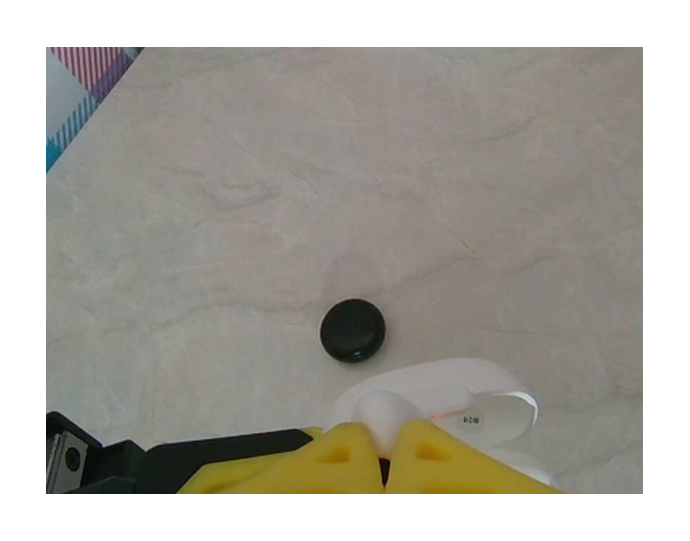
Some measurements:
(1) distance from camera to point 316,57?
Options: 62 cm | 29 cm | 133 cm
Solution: 62 cm
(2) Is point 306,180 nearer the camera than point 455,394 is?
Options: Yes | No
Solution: No
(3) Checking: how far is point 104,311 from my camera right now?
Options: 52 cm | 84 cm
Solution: 52 cm
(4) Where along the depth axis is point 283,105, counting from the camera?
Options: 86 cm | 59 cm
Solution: 59 cm
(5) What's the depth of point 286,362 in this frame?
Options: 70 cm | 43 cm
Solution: 43 cm
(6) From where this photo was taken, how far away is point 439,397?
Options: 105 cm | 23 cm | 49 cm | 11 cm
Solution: 11 cm
